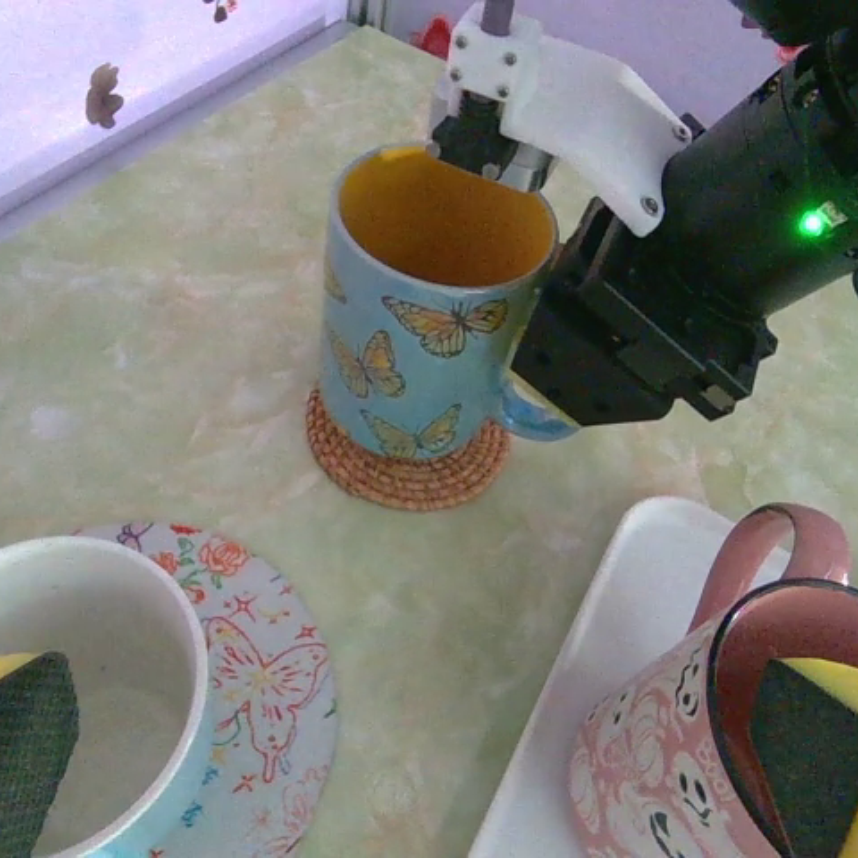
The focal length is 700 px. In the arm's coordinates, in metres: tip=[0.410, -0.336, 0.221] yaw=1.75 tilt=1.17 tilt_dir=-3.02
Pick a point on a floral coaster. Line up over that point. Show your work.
Floral coaster: pixel (260, 662)
Spot straight below the gripper: (336, 845)
Offset right in the image ≈ -0.037 m
Offset up in the image ≈ 0.065 m
Image right, in the arm's axes = (cos(yaw), sin(yaw)) = (cos(1.75), sin(1.75)) = (-0.178, 0.984)
Image up, in the arm's axes = (-sin(yaw), cos(yaw)) = (-0.984, -0.178)
Move = offset right × image right + offset up × image up = -0.037 × (-0.178, 0.984) + 0.065 × (-0.984, -0.178) = (-0.057, -0.048) m
Goal = tip + move = (0.410, -0.336) + (-0.057, -0.048) = (0.353, -0.384) m
Distance to move = √((-0.057)² + (-0.048)²) = 0.075 m
Already lined up (within 0.02 m)? 0.075 ≥ 0.02, so no
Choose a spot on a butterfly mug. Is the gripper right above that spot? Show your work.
Butterfly mug: pixel (420, 340)
Spot straight below the gripper: (336, 845)
Offset right in the image ≈ 0.013 m
Offset up in the image ≈ 0.146 m
Image right, in the arm's axes = (cos(yaw), sin(yaw)) = (cos(1.75), sin(1.75)) = (-0.178, 0.984)
Image up, in the arm's axes = (-sin(yaw), cos(yaw)) = (-0.984, -0.178)
Move = offset right × image right + offset up × image up = 0.013 × (-0.178, 0.984) + 0.146 × (-0.984, -0.178) = (-0.146, -0.013) m
Goal = tip + move = (0.410, -0.336) + (-0.146, -0.013) = (0.264, -0.349) m
Distance to move = √((-0.146)² + (-0.013)²) = 0.147 m
Lined up (within 0.02 m)? 0.147 ≥ 0.02, so no
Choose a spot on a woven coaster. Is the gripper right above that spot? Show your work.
Woven coaster: pixel (406, 469)
Spot straight below the gripper: (336, 845)
Offset right in the image ≈ 0.021 m
Offset up in the image ≈ 0.163 m
Image right, in the arm's axes = (cos(yaw), sin(yaw)) = (cos(1.75), sin(1.75)) = (-0.178, 0.984)
Image up, in the arm's axes = (-sin(yaw), cos(yaw)) = (-0.984, -0.178)
Move = offset right × image right + offset up × image up = 0.021 × (-0.178, 0.984) + 0.163 × (-0.984, -0.178) = (-0.164, -0.008) m
Goal = tip + move = (0.410, -0.336) + (-0.164, -0.008) = (0.246, -0.344) m
Distance to move = √((-0.164)² + (-0.008)²) = 0.164 m
Lined up (within 0.02 m)? 0.164 ≥ 0.02, so no
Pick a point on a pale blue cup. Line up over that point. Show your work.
Pale blue cup: pixel (134, 680)
Spot straight below the gripper: (336, 845)
Offset right in the image ≈ -0.082 m
Offset up in the image ≈ 0.051 m
Image right, in the arm's axes = (cos(yaw), sin(yaw)) = (cos(1.75), sin(1.75)) = (-0.178, 0.984)
Image up, in the arm's axes = (-sin(yaw), cos(yaw)) = (-0.984, -0.178)
Move = offset right × image right + offset up × image up = -0.082 × (-0.178, 0.984) + 0.051 × (-0.984, -0.178) = (-0.036, -0.090) m
Goal = tip + move = (0.410, -0.336) + (-0.036, -0.090) = (0.374, -0.426) m
Distance to move = √((-0.036)² + (-0.090)²) = 0.097 m
Already lined up (within 0.02 m)? 0.097 ≥ 0.02, so no
